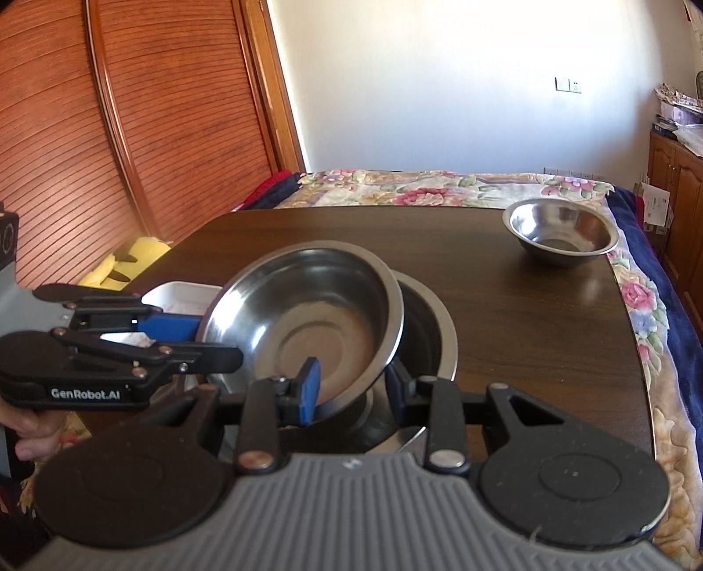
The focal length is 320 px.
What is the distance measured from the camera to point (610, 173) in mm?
1482

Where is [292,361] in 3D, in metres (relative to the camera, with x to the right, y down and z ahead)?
(-0.035, 0.042, 0.182)

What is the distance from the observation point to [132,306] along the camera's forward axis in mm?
172

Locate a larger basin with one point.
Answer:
(428, 325)

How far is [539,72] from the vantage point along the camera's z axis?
4.470 ft

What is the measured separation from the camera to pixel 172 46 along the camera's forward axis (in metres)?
0.772

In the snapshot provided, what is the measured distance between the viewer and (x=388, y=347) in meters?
0.134

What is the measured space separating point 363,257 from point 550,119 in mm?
2044

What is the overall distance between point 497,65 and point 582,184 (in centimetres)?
100.5

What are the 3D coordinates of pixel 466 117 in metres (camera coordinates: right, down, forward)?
(0.708, -1.065, 1.751)

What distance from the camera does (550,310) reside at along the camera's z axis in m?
0.246

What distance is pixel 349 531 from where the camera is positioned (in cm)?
4.0

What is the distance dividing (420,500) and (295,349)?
14.7 cm

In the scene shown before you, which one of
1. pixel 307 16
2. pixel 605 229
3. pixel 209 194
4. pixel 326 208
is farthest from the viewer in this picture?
pixel 307 16

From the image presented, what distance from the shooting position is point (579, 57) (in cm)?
117.1

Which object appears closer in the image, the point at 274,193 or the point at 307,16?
the point at 274,193

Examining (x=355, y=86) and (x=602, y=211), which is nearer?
(x=602, y=211)

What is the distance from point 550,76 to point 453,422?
7.005ft
